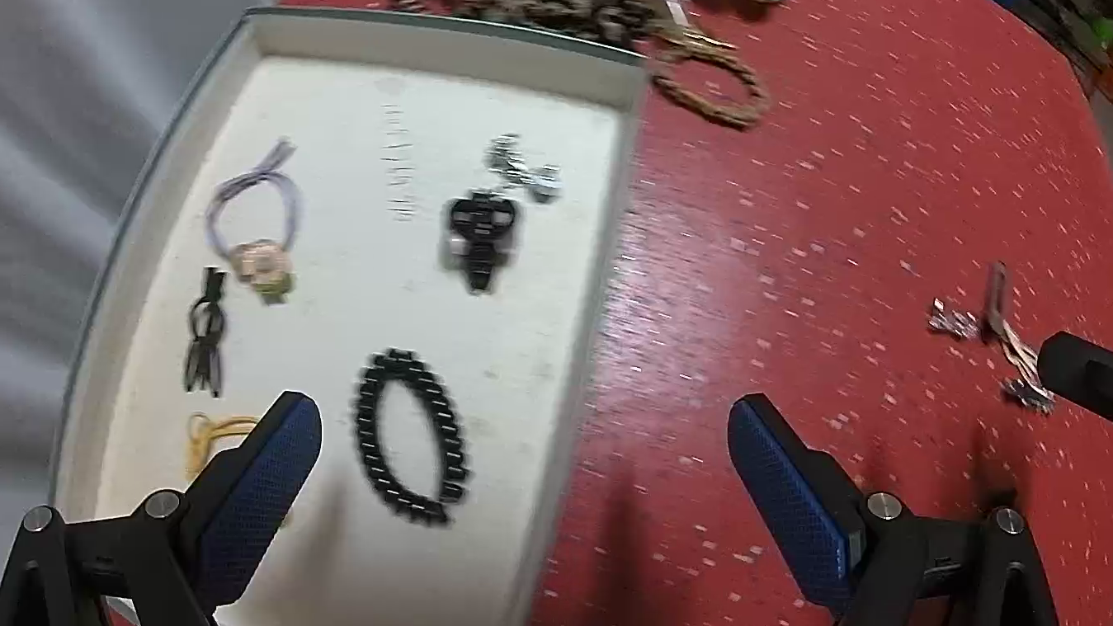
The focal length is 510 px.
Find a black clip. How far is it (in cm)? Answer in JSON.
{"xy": [483, 219], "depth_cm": 18.7}
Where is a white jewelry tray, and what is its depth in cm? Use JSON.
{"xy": [374, 625], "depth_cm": 15.2}
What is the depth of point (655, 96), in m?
0.240
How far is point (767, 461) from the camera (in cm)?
8.8
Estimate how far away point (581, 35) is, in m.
0.229
